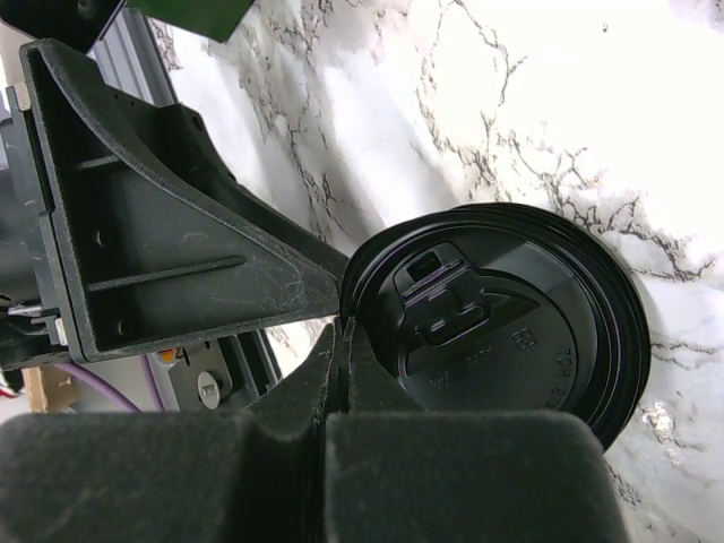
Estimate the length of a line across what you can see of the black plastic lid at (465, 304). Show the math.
Physical span ≈ 10.1 cm
Endpoints: (344, 280), (650, 343)
Span in the image = √((650 - 344)² + (343 - 280)²) = 312 px
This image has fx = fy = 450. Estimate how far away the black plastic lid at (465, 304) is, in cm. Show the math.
Distance = focal length · physical span / span in the image = 450 · 10.1 / 312 = 14.6 cm
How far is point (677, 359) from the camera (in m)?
0.142
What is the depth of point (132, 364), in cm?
45.7
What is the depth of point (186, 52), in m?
0.323
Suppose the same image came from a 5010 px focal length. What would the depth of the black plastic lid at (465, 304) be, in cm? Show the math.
Distance = focal length · physical span / span in the image = 5010 · 10.1 / 312 = 162.2 cm
